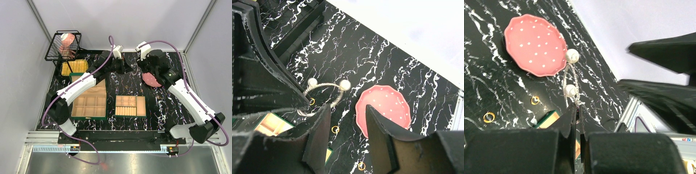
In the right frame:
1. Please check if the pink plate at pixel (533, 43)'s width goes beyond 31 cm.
no
